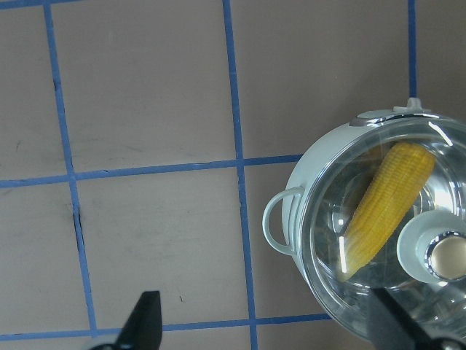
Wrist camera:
| Tool tip up/down in camera frame to the lid at (400, 174) | Up |
| side offset the lid at (400, 174) | Right by 17.2 cm |
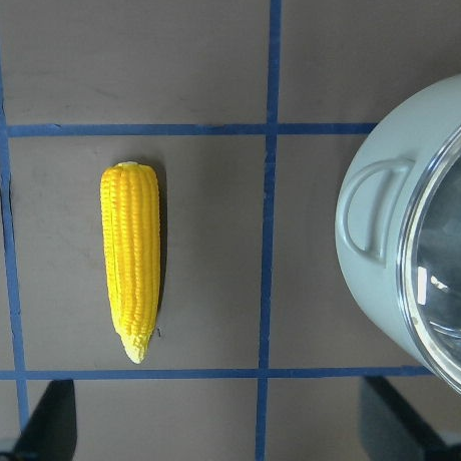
| side offset the lid at (458, 261) | Right by 21.8 cm |
